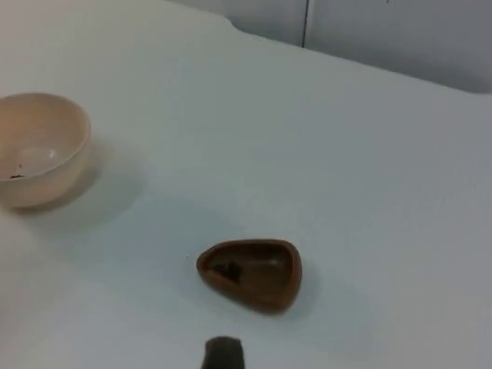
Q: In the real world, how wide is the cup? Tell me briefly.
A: 0.089 metres wide.
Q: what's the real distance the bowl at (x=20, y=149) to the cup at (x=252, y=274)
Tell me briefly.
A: Estimated: 0.314 metres.
